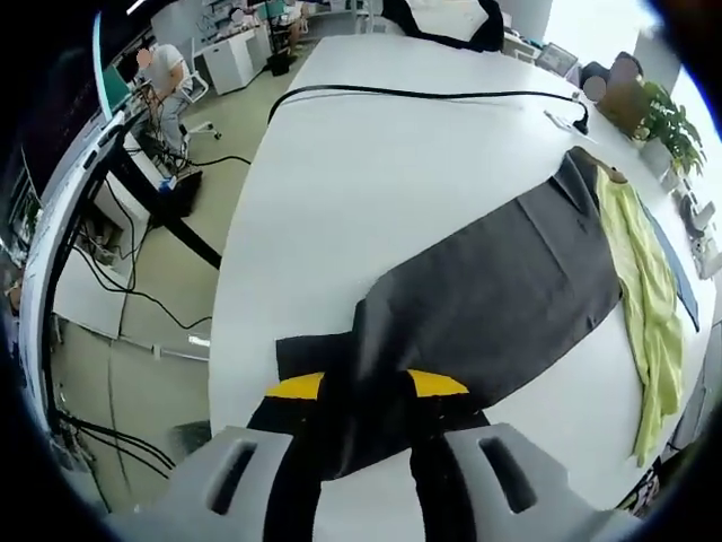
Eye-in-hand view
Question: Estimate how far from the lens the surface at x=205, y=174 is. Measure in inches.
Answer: roughly 51.1 inches

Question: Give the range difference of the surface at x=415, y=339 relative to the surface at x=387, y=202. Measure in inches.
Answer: roughly -1.6 inches

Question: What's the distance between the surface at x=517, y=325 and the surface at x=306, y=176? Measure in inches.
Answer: roughly 7.7 inches

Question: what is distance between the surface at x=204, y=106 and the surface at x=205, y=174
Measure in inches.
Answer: roughly 70.3 inches

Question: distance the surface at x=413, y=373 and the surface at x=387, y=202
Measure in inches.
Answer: roughly 4.6 inches

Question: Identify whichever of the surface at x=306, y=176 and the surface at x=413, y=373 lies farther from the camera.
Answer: the surface at x=306, y=176

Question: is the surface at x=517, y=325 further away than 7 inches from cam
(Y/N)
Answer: N

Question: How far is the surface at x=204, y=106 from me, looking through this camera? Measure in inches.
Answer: roughly 75.5 inches

